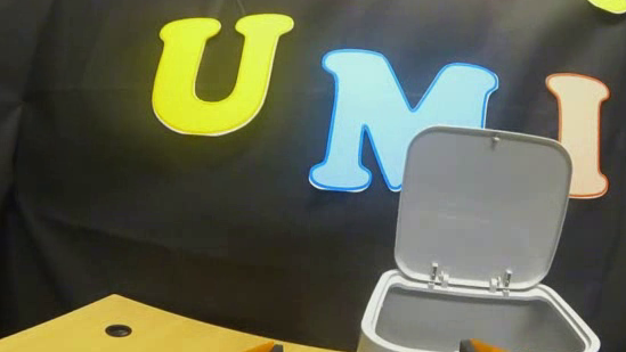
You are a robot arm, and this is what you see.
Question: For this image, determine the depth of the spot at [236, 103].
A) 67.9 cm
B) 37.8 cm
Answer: A)

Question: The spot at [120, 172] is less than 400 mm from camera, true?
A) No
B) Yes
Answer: A)

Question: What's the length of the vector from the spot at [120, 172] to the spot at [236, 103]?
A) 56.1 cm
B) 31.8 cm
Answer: B)

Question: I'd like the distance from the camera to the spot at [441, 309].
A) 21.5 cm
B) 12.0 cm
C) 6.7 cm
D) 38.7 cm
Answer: D)

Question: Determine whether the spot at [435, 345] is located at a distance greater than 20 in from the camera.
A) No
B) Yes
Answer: A)

